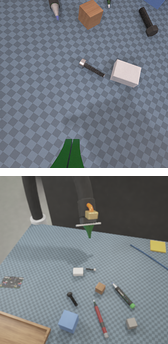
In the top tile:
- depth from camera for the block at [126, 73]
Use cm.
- around 20.2 cm
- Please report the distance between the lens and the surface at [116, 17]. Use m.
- around 0.259 m
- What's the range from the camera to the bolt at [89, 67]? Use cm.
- around 20.5 cm
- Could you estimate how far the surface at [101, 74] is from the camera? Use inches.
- around 8.1 in
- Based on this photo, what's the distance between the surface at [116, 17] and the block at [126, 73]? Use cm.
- around 12.8 cm
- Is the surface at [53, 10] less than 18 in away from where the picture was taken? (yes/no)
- yes
